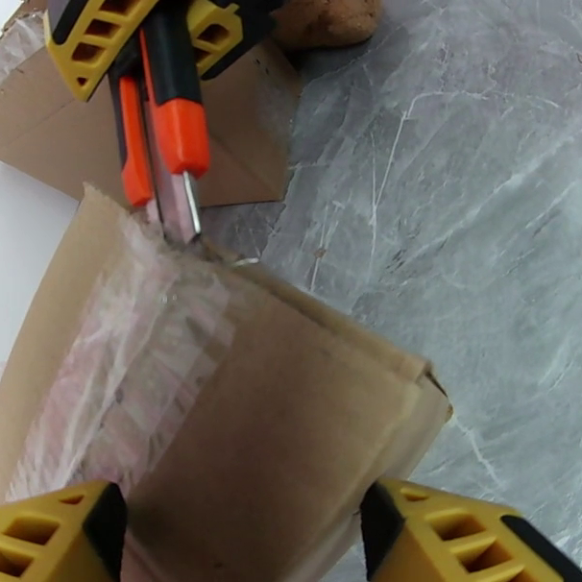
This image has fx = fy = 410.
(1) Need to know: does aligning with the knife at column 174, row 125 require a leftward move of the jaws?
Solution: yes
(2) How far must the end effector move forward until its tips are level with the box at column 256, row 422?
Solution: 0.01 metres
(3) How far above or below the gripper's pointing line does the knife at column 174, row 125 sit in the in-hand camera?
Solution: up: 0.08 metres
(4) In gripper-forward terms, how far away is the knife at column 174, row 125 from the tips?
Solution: 0.05 metres
